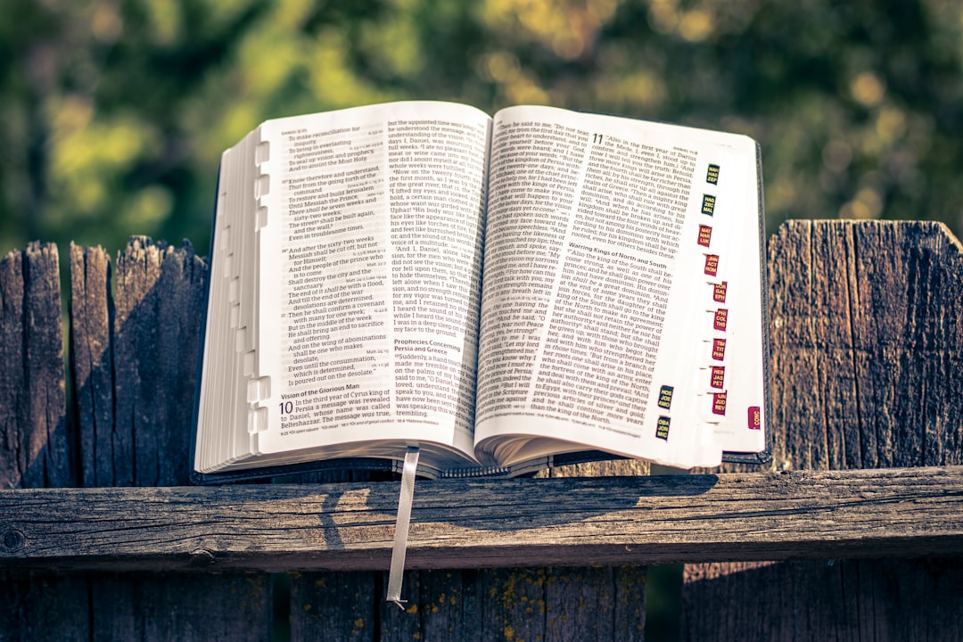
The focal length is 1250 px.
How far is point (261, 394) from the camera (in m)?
0.641
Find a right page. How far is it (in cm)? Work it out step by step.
Position in the image: (619, 292)
Endpoints: (604, 116), (630, 456)
Size in the image = √((630 − 604)² + (456 − 116)²) = 341 px
Actual size ≈ 17.8 cm
Depth = focal length × actual size ÷ size in the image = 1250 × 17.8 ÷ 341 = 65.2 cm
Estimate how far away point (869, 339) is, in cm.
72.3
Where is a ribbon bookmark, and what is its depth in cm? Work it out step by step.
Position in the image: (401, 527)
Endpoints: (394, 602), (411, 446)
Size in the image = √((411 − 394)² + (602 − 446)²) = 157 px
Actual size ≈ 7.9 cm
Depth = focal length × actual size ÷ size in the image = 1250 × 7.9 ÷ 157 = 62.9 cm
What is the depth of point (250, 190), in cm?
68.6
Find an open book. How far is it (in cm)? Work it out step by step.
Position in the image: (482, 291)
Endpoints: (209, 299), (763, 287)
Size in the image = √((763 − 209)² + (299 − 287)²) = 554 px
Actual size ≈ 29.0 cm
Depth = focal length × actual size ÷ size in the image = 1250 × 29.0 ÷ 554 = 65.4 cm
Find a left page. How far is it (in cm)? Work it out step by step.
Position in the image: (365, 283)
Endpoints: (345, 455), (388, 105)
Size in the image = √((388 − 345)² + (455 − 105)²) = 353 px
Actual size ≈ 18.4 cm
Depth = focal length × actual size ÷ size in the image = 1250 × 18.4 ÷ 353 = 65.2 cm
